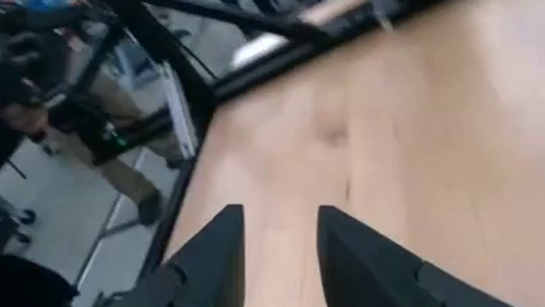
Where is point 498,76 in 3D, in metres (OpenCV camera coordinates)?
(0.206, -0.071, 0.420)

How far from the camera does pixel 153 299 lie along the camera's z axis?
6.2 centimetres

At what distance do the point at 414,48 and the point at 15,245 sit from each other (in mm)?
3447

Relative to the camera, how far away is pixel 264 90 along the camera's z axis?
2.248 feet

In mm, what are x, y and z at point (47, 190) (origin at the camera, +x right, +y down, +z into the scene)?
(-1962, 323, 3770)

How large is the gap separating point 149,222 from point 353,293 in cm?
240.4

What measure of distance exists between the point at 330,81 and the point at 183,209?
0.25m

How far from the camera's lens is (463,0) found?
54.8cm

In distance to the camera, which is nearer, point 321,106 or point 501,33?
point 501,33

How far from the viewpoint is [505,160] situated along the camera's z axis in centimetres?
34.9

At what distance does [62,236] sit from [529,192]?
9.945 ft

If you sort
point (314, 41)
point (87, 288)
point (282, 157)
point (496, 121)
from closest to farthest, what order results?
1. point (496, 121)
2. point (282, 157)
3. point (314, 41)
4. point (87, 288)

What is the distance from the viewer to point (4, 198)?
10.524 feet

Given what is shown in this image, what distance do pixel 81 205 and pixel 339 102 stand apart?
292.3 centimetres

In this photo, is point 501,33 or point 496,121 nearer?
point 496,121

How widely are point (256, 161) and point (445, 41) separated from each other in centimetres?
25.4

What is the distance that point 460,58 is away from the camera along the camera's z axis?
0.47 meters

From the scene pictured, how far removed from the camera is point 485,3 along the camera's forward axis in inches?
20.36

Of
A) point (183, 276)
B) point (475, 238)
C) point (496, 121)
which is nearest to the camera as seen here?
point (183, 276)

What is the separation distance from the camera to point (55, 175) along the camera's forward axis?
3912 mm

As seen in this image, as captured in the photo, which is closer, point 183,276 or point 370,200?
point 183,276

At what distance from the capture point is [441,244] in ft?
1.08

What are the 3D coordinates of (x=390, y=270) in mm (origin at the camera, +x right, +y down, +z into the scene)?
(19, 19, 73)
